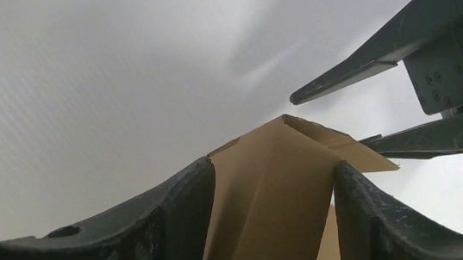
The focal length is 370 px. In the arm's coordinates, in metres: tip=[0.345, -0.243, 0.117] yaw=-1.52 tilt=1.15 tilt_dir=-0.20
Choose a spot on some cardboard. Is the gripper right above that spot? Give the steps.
Cardboard: at (269, 238)
Spot straight below the gripper: (272, 165)
Error right in the image ≈ -0.013 m
Error up in the image ≈ -0.024 m
Image right, in the arm's axes = (cos(yaw), sin(yaw)) = (cos(-1.52), sin(-1.52)) = (0.051, -0.999)
Image up, in the arm's axes = (-sin(yaw), cos(yaw)) = (0.999, 0.051)
Move = error right * image right + error up * image up = -0.013 * (0.051, -0.999) + (-0.024) * (0.999, 0.051) = (-0.025, 0.012) m
Target = tip + move = (0.345, -0.243) + (-0.025, 0.012) = (0.320, -0.231) m
Distance to move = sqrt((-0.025)^2 + 0.012^2) = 0.028 m
Lined up (within 0.02 m)? 0.028 >= 0.02, so no
